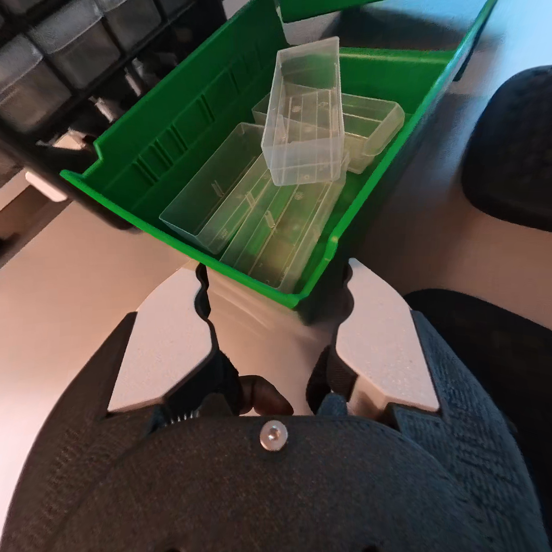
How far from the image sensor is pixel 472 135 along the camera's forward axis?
0.22m

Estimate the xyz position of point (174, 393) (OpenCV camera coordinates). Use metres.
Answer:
(-0.027, 0.031, 0.061)

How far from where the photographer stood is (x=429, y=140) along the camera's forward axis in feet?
0.78

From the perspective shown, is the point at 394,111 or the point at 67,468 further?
the point at 394,111

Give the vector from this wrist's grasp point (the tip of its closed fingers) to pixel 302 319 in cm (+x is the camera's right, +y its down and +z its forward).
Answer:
(2.1, 4.4, 3.7)

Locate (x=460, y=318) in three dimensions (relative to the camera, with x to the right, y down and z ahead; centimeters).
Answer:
(12.0, 2.7, 15.0)

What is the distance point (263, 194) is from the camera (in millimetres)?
227

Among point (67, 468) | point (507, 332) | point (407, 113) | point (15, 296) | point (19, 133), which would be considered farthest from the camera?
point (15, 296)

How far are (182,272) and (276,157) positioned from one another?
11.5cm

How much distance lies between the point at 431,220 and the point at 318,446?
0.21 m

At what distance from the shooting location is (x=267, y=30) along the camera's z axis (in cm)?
24.4

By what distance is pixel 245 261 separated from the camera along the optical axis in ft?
0.69

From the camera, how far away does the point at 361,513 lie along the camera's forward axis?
0.04 m

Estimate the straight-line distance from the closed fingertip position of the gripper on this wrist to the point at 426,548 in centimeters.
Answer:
12.2

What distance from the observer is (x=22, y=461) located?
0.635 feet

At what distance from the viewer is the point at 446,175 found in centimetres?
21.6

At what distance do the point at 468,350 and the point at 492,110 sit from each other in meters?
0.23

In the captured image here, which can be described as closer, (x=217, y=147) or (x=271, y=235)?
(x=271, y=235)

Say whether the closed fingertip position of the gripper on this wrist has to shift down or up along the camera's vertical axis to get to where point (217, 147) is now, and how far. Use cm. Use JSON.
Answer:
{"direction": "up", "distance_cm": 12.7}

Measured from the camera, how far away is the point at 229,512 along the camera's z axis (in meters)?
0.04

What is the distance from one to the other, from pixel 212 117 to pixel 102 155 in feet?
0.36

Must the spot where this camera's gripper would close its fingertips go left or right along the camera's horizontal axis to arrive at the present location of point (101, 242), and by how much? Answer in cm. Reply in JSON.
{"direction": "left", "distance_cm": 21.6}

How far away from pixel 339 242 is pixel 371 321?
46mm

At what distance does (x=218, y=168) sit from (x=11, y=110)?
6.13 inches

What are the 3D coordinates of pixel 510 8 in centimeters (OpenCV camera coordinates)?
(30.1, -34.3, 29.7)

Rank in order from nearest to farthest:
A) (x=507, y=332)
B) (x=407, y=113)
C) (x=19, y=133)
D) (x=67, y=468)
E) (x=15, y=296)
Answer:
1. (x=67, y=468)
2. (x=507, y=332)
3. (x=19, y=133)
4. (x=407, y=113)
5. (x=15, y=296)

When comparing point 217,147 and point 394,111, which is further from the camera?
point 217,147
